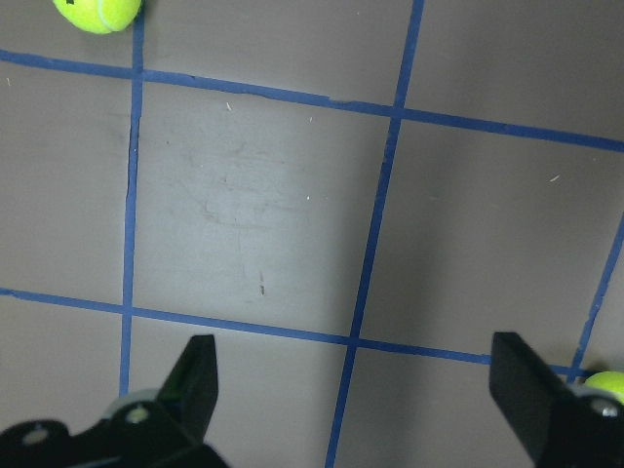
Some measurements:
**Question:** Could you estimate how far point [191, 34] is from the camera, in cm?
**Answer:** 40.4

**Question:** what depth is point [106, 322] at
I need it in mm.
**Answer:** 482

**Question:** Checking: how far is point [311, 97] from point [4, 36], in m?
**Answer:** 0.280

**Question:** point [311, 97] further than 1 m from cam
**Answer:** no

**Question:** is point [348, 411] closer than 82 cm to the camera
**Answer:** yes

